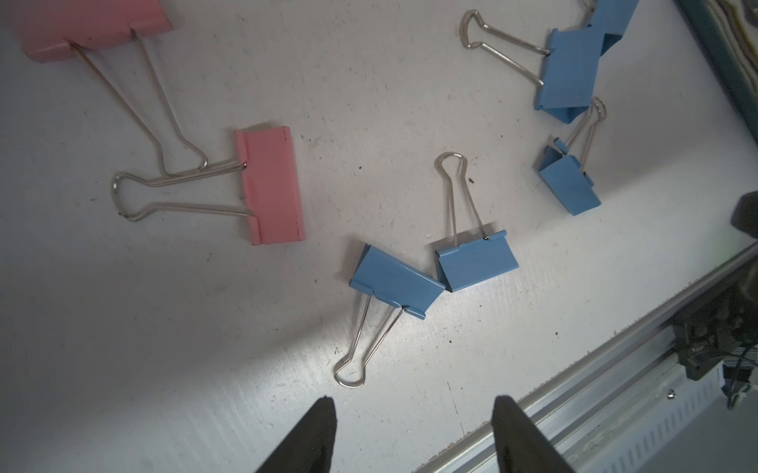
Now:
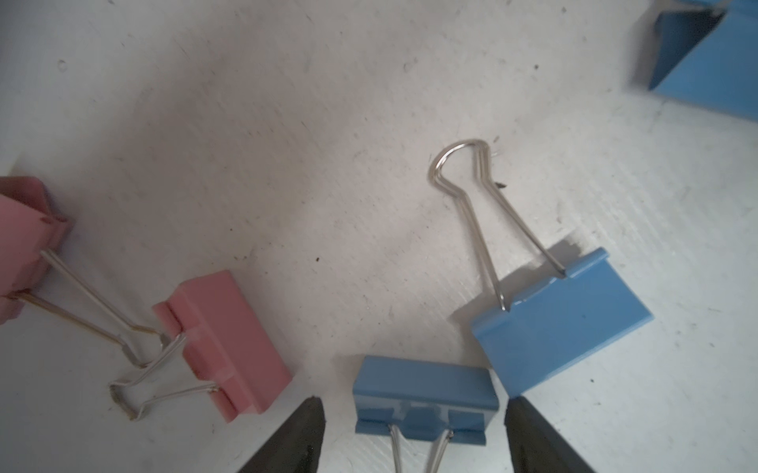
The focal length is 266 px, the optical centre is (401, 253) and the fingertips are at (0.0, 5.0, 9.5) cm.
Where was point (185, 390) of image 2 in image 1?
[209, 209]
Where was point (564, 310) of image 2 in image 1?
[484, 253]
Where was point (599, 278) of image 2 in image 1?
[501, 244]
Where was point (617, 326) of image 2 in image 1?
[503, 267]
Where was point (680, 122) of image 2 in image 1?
[543, 193]
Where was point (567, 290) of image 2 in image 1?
[487, 245]
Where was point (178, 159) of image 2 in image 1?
[291, 51]
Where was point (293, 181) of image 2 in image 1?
[365, 113]
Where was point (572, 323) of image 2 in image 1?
[485, 260]
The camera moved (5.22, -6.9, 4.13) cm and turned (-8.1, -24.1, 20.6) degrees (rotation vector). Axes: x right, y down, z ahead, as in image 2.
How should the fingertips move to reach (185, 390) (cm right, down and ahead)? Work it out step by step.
Match in image 1: (209, 209)
Lens distortion: small
Without the rotation = (209, 209) rotated by (8.1, 24.1, -20.6) degrees = (334, 223)
Disparity in y = 223 - 390 = -167 px
Pixels from centre = 223 - 253 = -30 px
Depth = (focal length * move down - pixels from centre * move ahead) / disparity = (266 * (-6.9) - (-30) * 4.13) / (-167) = (-1835.4 - (-123.9)) / (-167) = -1711.5 / (-167) = 10.2 cm
Right of the camera: about -8.4 cm
Down from the camera: about 5.0 cm
Offset = (right, down, depth) - fingertips = (-8.4, 5.0, 10.2) - (0.0, 5.0, 9.5) = (-8.4, 0.0, 0.7) cm
Between the fingers? no
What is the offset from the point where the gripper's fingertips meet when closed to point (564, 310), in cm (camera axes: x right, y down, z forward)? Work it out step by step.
Match in image 1: (484, 253)
Lens distortion: small
Without the rotation = (484, 253) rotated by (8.1, 24.1, -20.6) degrees = (621, 148)
Disparity in y = 148 - 310 = -162 px
Pixels from centre = 148 - 253 = -105 px
Depth = (focal length * move down - pixels from centre * move ahead) / disparity = (266 * (-6.9) - (-105) * 4.13) / (-162) = (-1835.4 - (-433.65)) / (-162) = -1401.75 / (-162) = 8.7 cm
Right of the camera: about 5.3 cm
Down from the camera: about 1.7 cm
Offset = (right, down, depth) - fingertips = (5.3, 1.7, 8.7) - (0.0, 5.0, 9.5) = (5.3, -3.3, -0.8) cm
Between the fingers? no
